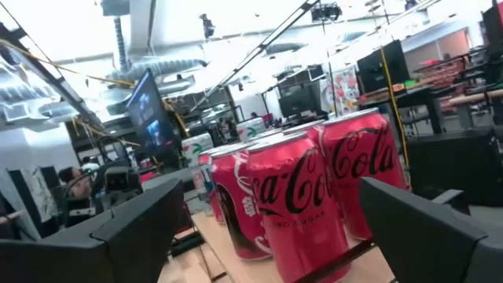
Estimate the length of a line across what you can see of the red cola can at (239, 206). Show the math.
Physical span ≈ 11.8 cm
Endpoints: (228, 149), (250, 259)
Span in the image = √((250 − 228)² + (259 − 149)²) = 112 px
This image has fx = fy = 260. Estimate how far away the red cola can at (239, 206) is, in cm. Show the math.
Depth = focal length × physical span / span in the image = 260 × 11.8 / 112 = 27.4 cm
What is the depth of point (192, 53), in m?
4.58
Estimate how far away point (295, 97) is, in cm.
417.4
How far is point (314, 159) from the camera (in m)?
0.20
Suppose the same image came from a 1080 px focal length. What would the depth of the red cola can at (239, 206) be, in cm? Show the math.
Depth = focal length × physical span / span in the image = 1080 × 11.8 / 112 = 113.8 cm
